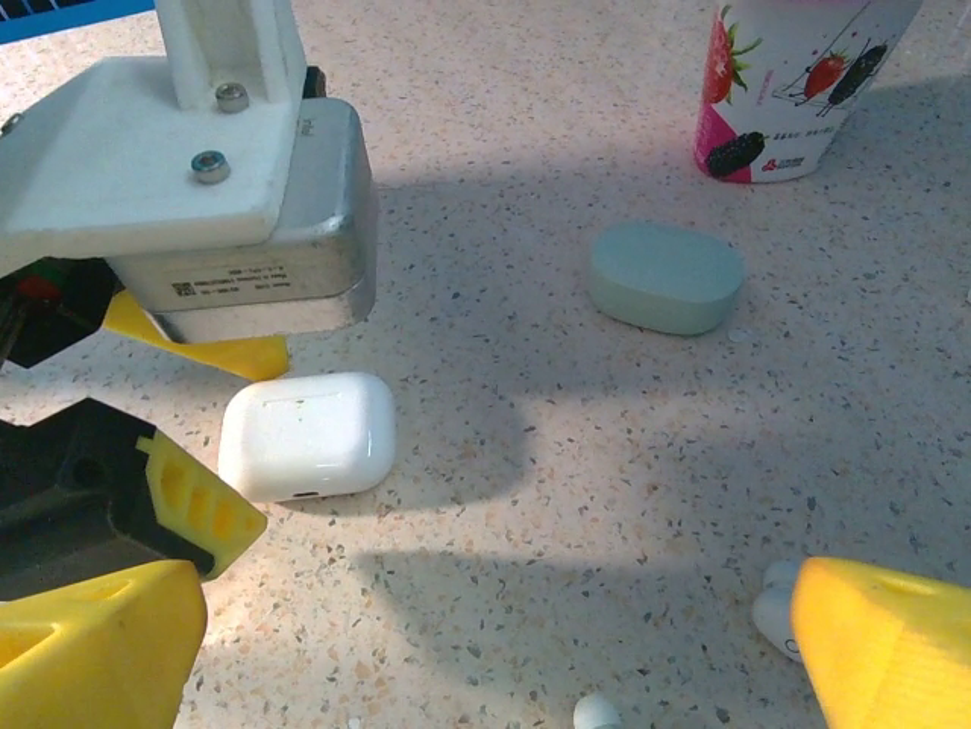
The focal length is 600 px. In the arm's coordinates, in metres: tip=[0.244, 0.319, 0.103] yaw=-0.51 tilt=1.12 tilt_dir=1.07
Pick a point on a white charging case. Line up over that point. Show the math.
White charging case: at (301, 436)
Spot straight below the gripper: (502, 696)
Error right in the image ≈ -0.065 m
Error up in the image ≈ 0.073 m
Image right, in the arm's axes = (cos(yaw), sin(yaw)) = (cos(-0.51), sin(-0.51)) = (0.873, -0.488)
Image up, in the arm's axes = (-sin(yaw), cos(yaw)) = (0.488, 0.873)
Move = error right * image right + error up * image up = -0.065 * (0.873, -0.488) + 0.073 * (0.488, 0.873) = (-0.021, 0.095) m
Goal = tip + move = (0.244, 0.319) + (-0.021, 0.095) = (0.223, 0.414) m
Distance to move = sqrt((-0.021)^2 + 0.095^2) = 0.097 m
Lined up before moving (within 0.02 m)? 0.097 >= 0.02, so no
